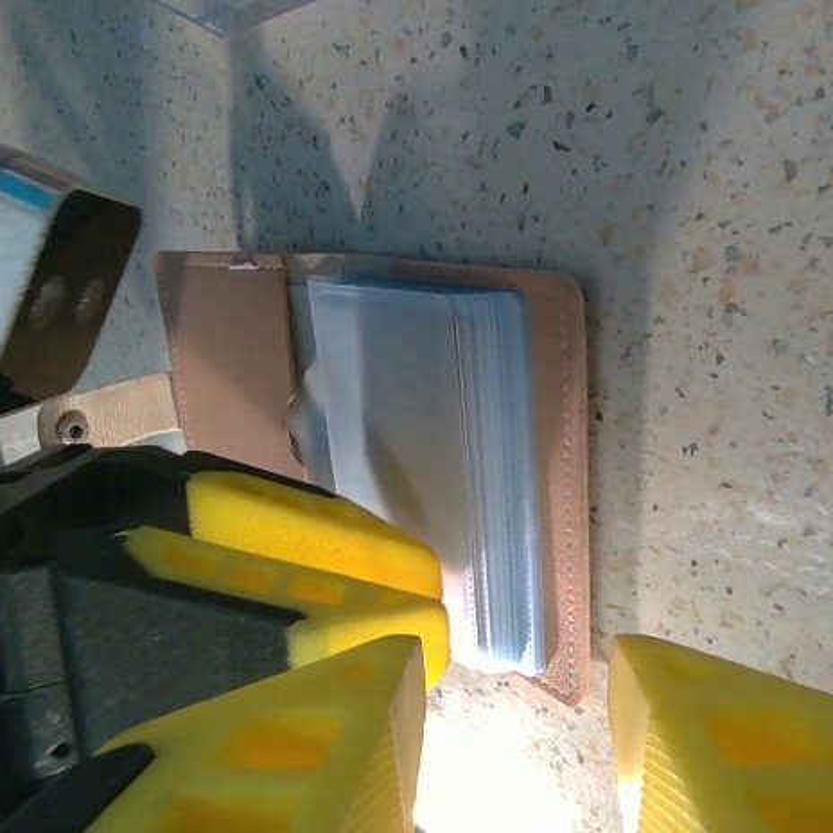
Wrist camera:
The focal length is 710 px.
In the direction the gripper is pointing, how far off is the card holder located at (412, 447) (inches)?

The card holder located at (412, 447): 3.2 in.

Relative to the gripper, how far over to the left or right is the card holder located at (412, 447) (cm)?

Roughly 2.4 cm to the left.

